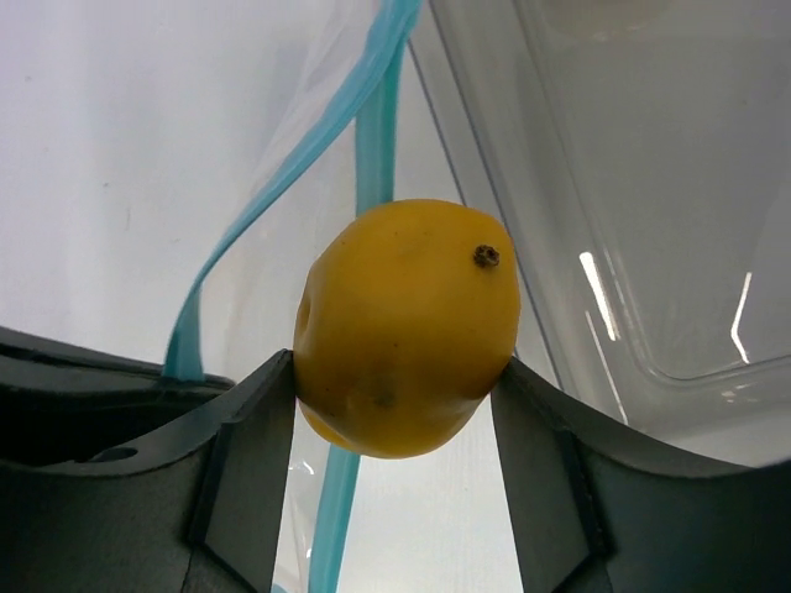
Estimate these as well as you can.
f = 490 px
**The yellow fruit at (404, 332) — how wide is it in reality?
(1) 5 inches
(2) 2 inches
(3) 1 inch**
(2)

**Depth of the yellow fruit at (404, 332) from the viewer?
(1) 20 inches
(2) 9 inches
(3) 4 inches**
(3)

